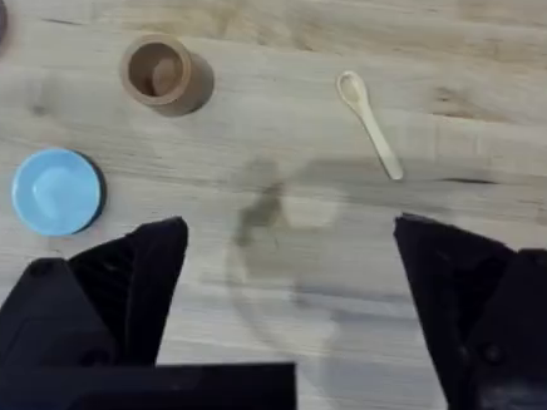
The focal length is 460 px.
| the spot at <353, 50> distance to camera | 0.422 m. |
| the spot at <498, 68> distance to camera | 0.422 m. |
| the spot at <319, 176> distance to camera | 0.427 m. |
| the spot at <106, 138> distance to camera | 0.427 m. |
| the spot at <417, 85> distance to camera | 0.423 m. |
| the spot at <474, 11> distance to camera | 0.421 m. |
